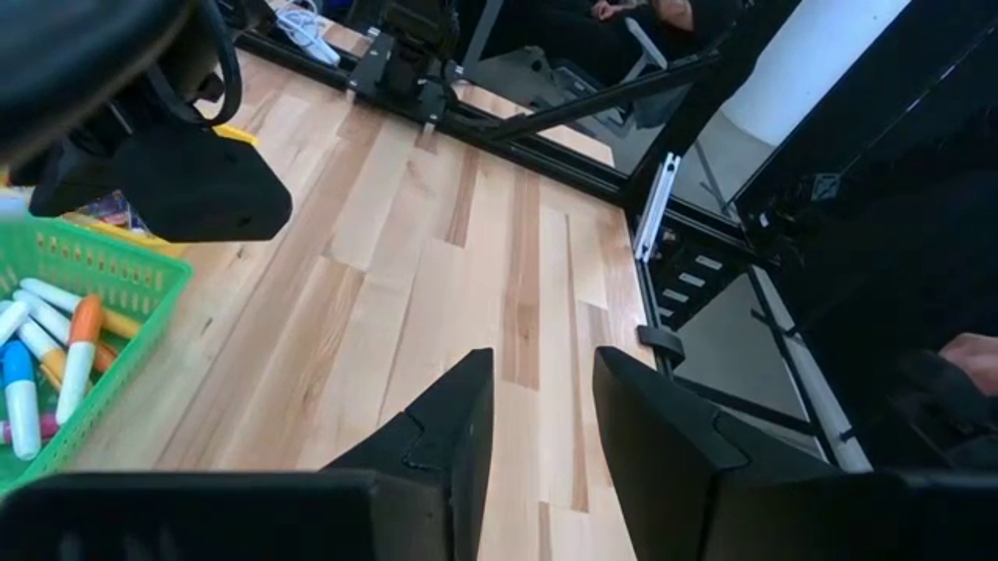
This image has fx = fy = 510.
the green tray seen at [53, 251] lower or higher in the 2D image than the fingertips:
higher
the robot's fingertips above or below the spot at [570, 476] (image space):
above
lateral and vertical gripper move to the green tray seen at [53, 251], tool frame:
left by 11.7 inches, down by 1.3 inches
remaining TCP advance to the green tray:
8.3 inches
